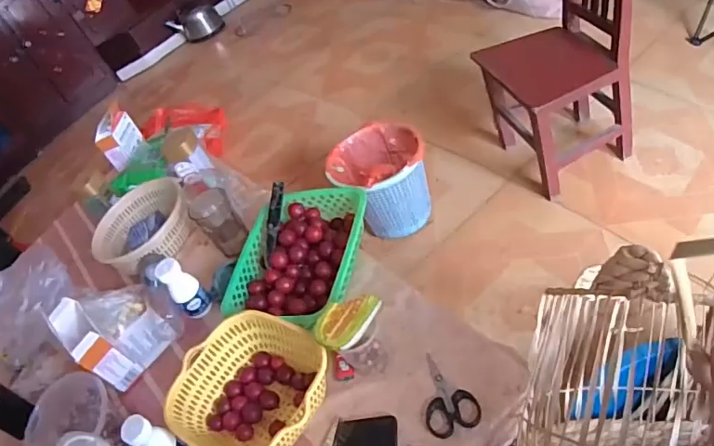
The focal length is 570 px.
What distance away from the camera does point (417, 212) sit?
1.42m

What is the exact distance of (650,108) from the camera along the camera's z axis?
1.36m

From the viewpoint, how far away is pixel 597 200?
133.9 centimetres

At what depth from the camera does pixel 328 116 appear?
6.378 ft

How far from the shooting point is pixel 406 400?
658 mm

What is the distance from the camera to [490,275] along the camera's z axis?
50.20 inches

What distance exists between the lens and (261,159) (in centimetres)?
192.5
